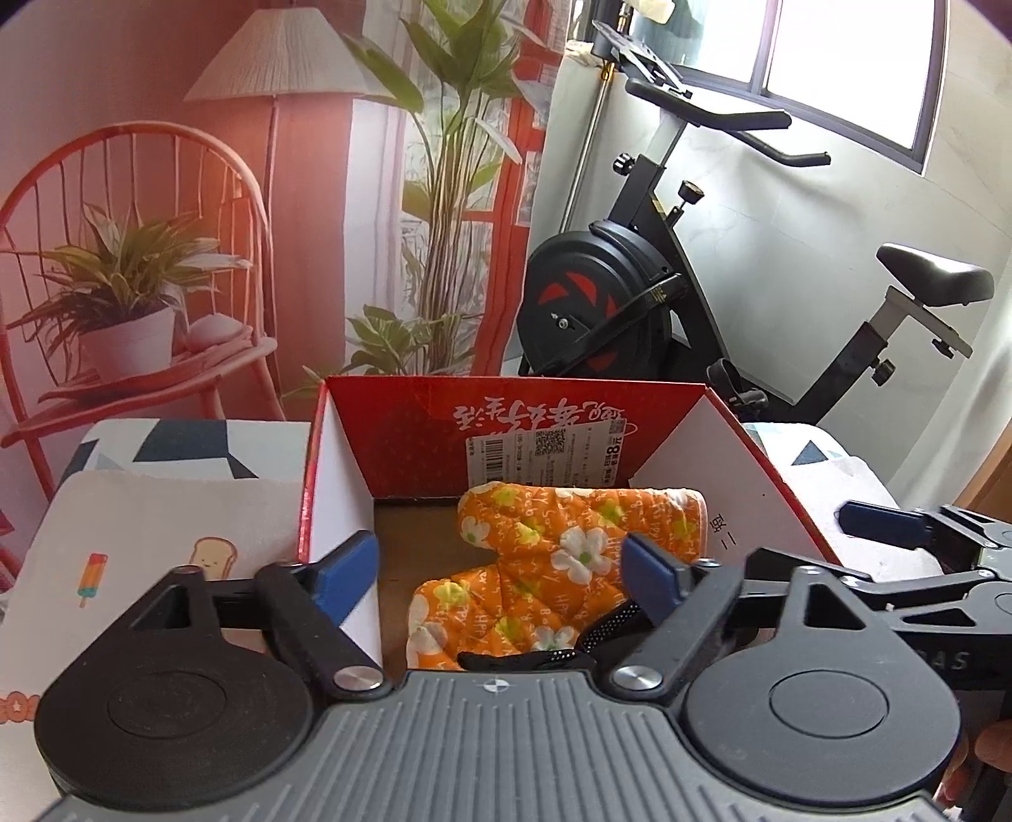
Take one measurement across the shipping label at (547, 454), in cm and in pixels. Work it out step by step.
Actual size ≈ 13.0 cm
Endpoints: (466, 458), (621, 452)
Size in pixels = √((621 - 466)² + (458 - 452)²) = 155 px
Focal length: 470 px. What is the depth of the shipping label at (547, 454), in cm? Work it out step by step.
Distance from the camera = focal length × actual size / size in pixels = 470 × 13.0 / 155 = 39.4 cm
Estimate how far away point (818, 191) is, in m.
0.816
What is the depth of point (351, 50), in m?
0.441
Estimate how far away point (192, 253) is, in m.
0.480
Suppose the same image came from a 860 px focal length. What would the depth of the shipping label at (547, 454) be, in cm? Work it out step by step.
Distance from the camera = focal length × actual size / size in pixels = 860 × 13.0 / 155 = 72.1 cm
